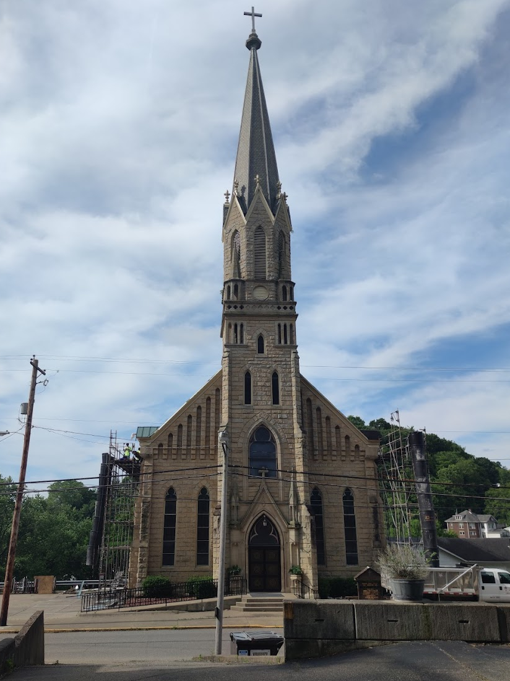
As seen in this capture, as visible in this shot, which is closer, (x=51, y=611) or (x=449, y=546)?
(x=51, y=611)

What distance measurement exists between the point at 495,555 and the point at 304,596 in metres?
25.4

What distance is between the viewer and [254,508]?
3076cm

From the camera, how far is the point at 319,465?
33.7 meters

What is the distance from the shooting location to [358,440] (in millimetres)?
34514

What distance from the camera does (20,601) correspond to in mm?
34538

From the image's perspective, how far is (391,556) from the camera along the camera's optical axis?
15.6 meters

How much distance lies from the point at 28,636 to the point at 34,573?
51.8 m

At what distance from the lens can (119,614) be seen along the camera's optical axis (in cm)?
2576

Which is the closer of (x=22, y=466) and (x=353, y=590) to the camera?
(x=22, y=466)

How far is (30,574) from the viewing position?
57.2 m

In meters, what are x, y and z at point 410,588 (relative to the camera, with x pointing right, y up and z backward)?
(3.24, -5.16, -12.39)

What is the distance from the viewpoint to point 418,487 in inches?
1389

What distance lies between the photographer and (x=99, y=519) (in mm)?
40461

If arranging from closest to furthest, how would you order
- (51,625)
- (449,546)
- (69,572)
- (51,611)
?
(51,625) → (51,611) → (449,546) → (69,572)

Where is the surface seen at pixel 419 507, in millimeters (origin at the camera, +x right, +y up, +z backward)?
(10018, -10188, -36185)

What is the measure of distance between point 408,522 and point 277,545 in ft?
29.8

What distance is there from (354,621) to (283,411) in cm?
2245

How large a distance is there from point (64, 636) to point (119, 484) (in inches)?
390

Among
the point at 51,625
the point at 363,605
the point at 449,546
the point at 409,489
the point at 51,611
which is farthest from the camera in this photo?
the point at 449,546

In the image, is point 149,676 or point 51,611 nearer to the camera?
point 149,676

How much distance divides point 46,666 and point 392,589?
7187mm

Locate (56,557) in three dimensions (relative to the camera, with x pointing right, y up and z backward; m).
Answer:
(-20.25, -22.14, -59.67)
